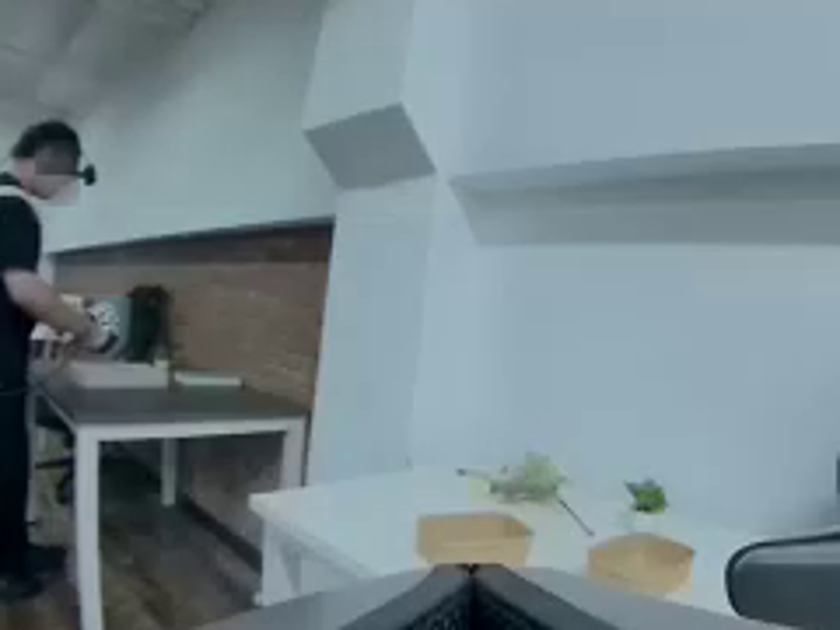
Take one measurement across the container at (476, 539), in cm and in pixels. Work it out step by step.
Real size ≈ 16.8 cm
Opposite edges: (414, 537), (530, 541)
Size in the image = √((530 − 414)² + (541 − 537)²) = 116 px
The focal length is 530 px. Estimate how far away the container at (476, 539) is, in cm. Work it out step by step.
Distance = focal length × real size ÷ size in the image = 530 × 16.8 ÷ 116 = 76.8 cm
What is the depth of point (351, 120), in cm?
134.6
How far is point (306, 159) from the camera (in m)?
1.826
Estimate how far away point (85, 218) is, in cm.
375.1
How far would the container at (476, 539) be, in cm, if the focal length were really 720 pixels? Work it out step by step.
Distance = focal length × real size ÷ size in the image = 720 × 16.8 ÷ 116 = 104.3 cm
